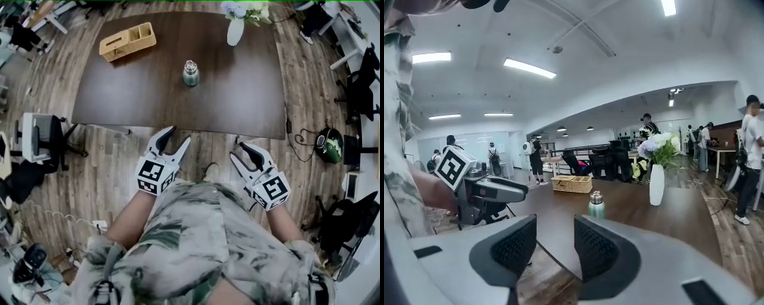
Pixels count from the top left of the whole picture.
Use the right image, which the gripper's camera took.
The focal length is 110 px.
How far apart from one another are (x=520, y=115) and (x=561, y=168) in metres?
3.808

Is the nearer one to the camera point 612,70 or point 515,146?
point 612,70

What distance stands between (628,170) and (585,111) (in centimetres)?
238.6

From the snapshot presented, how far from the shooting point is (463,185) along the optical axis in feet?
0.479

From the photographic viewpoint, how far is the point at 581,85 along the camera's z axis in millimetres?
3500

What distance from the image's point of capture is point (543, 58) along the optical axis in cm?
268.6

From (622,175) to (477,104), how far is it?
6.263m

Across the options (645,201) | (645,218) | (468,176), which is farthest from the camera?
(645,201)

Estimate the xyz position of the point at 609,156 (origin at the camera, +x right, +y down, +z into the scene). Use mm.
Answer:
(699, 62, 2244)

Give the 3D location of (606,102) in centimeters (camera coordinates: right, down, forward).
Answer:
(94.2, -139.4, 308.5)

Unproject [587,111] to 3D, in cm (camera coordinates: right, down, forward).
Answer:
(46.0, -134.5, 369.8)

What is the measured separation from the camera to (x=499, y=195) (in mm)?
172

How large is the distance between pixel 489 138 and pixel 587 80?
499.1cm

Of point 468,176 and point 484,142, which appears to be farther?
point 484,142

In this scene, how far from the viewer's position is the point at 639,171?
6.710 feet

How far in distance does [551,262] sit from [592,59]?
14.747ft

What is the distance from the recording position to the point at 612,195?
2.404 ft

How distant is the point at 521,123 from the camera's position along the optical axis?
5933mm

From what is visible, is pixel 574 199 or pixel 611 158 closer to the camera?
pixel 574 199

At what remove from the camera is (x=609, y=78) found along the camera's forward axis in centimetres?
291.0

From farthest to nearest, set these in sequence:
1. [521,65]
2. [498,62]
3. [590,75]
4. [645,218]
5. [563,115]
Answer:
[563,115] → [590,75] → [498,62] → [521,65] → [645,218]

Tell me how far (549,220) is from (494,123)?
238.81 inches

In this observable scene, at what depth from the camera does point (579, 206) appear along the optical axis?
62.9 centimetres
